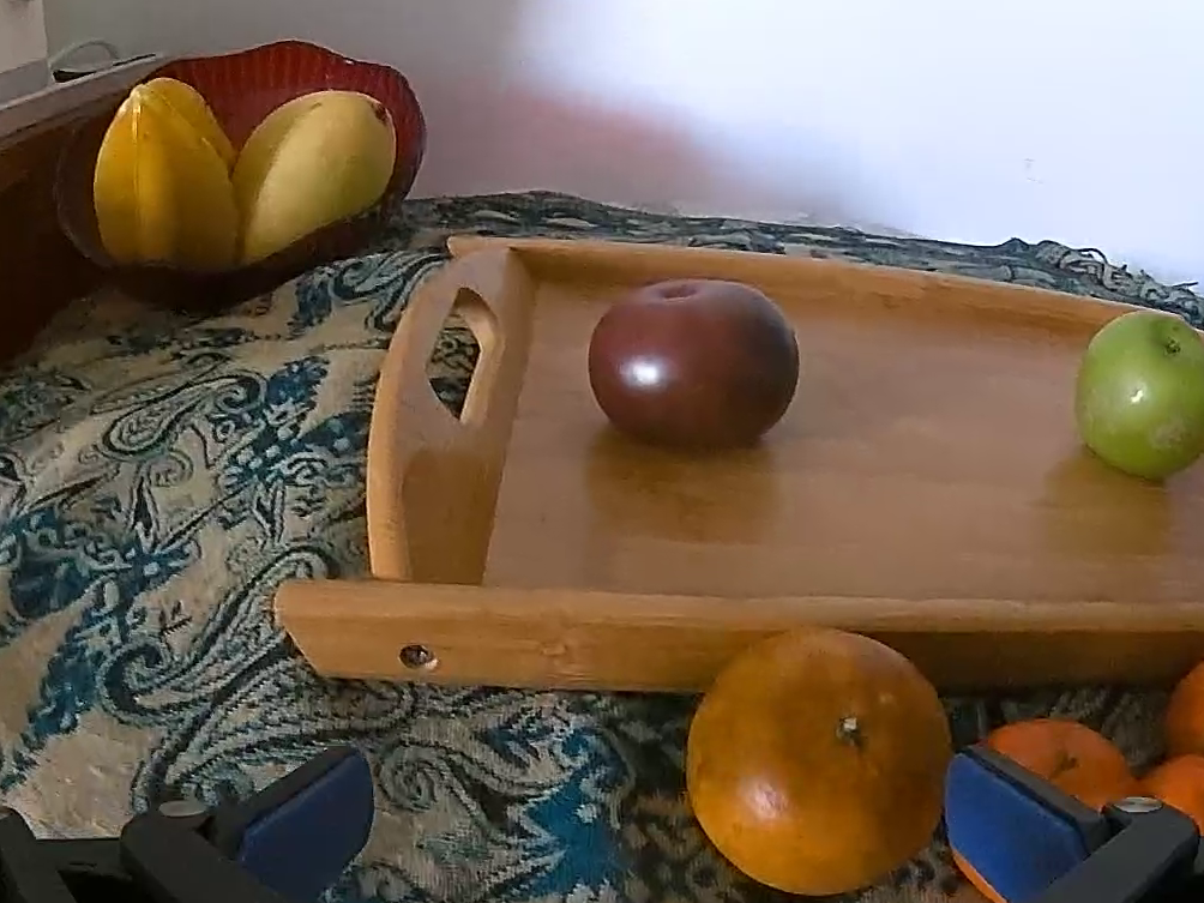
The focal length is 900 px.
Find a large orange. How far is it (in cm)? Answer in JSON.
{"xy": [819, 740], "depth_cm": 15.7}
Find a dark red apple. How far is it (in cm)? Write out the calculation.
Pixel: (692, 361)
Endpoints: (589, 365), (799, 365)
Apparent size = 799 - 589 = 210 px
Actual size: about 6.5 cm
Depth = focal length * actual size / apparent size = 900 * 6.5 / 210 = 27.9 cm
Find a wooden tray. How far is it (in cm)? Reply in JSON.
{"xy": [925, 501], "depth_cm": 27.4}
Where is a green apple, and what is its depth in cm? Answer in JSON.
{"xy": [1151, 387], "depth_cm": 27.1}
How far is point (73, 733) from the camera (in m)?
0.183
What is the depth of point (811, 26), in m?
0.589
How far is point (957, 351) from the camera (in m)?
0.376
